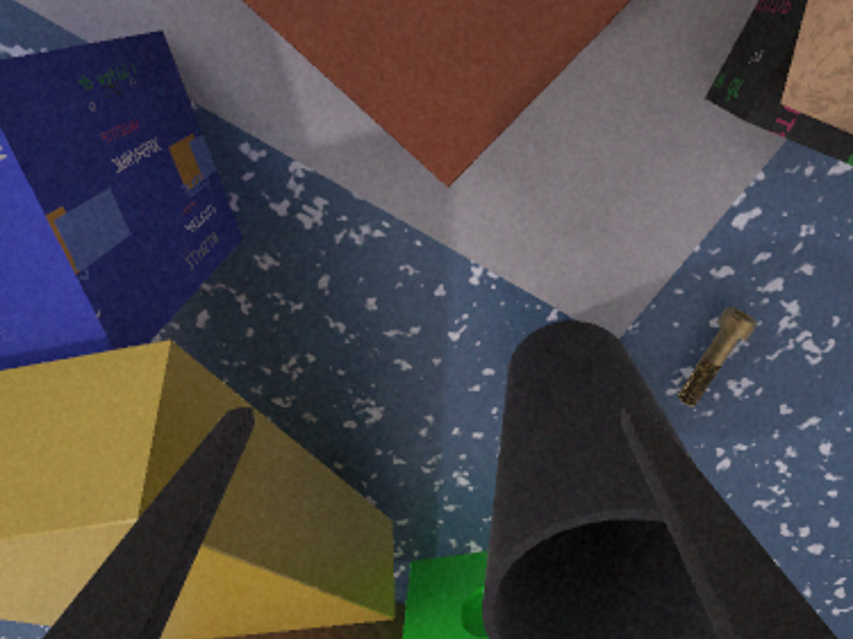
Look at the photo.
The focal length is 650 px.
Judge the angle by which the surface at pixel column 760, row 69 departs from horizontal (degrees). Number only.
89

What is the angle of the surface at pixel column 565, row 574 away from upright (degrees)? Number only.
6

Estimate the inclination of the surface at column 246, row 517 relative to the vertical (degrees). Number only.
0

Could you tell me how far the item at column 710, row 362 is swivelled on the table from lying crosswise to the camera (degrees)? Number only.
71

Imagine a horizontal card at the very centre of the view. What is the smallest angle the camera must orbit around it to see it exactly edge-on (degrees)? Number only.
61

